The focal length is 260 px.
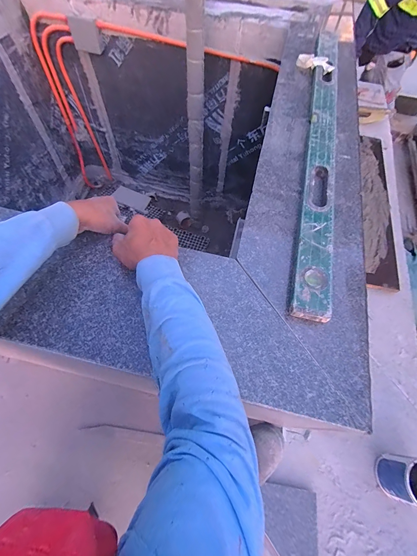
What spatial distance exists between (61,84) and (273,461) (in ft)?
6.274

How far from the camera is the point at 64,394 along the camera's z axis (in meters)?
0.753

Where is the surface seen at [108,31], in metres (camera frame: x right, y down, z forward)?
(-0.450, -1.109, 1.190)

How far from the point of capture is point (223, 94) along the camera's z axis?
1343mm

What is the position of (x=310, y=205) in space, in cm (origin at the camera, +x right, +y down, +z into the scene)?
(19.2, -13.6, 49.7)

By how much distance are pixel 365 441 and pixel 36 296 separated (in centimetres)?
87.8

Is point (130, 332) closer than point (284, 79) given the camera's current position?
Yes

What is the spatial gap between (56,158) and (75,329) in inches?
63.11

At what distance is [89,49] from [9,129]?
1.770ft

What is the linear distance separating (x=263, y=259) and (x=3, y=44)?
152.6 centimetres

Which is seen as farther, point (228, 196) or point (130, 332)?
point (228, 196)

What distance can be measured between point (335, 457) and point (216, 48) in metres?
1.581

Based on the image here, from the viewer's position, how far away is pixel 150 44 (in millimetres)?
1219

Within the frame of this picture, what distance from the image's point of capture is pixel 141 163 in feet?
5.980

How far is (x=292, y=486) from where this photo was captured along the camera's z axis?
66.8cm

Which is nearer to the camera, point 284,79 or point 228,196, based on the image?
point 284,79

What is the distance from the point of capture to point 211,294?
426 mm

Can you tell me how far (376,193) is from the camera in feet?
3.743

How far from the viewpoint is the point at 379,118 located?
1.449 meters

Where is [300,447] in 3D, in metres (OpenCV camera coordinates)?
(0.250, 0.460, 0.717)

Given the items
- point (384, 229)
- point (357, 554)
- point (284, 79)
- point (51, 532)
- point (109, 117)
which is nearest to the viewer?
point (51, 532)

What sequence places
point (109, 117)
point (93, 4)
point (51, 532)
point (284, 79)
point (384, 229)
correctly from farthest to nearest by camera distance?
point (109, 117) > point (93, 4) > point (384, 229) > point (284, 79) > point (51, 532)

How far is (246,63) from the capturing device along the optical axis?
1199 mm
